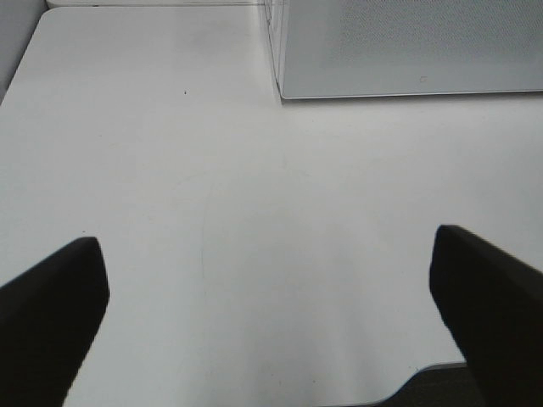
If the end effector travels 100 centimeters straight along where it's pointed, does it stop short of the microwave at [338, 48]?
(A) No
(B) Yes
(A) No
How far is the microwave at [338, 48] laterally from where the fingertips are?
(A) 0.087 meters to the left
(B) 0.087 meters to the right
(B) 0.087 meters to the right
